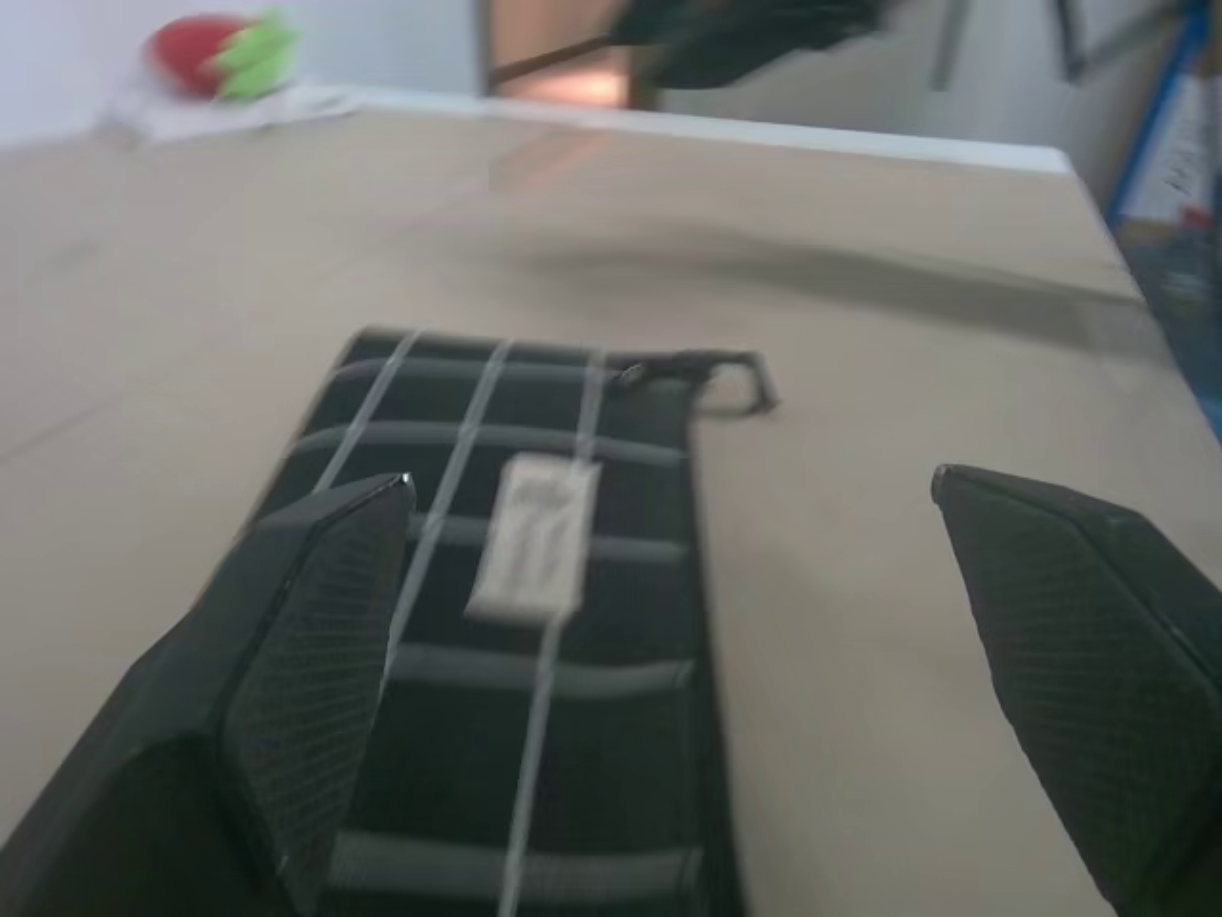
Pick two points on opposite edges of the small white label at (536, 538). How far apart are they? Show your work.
Actual size ≈ 2.7 cm
Edges: (490, 532), (587, 546)
Size in pixels = √((587 − 490)² + (546 − 532)²) = 98 px
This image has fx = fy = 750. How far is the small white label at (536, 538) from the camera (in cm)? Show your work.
Depth = focal length × actual size / size in pixels = 750 × 2.7 / 98 = 20.7 cm
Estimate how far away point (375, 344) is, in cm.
29.1
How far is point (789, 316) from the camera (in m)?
0.329
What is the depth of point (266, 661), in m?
0.061
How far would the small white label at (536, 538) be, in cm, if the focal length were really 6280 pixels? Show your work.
Depth = focal length × actual size / size in pixels = 6280 × 2.7 / 98 = 173.0 cm
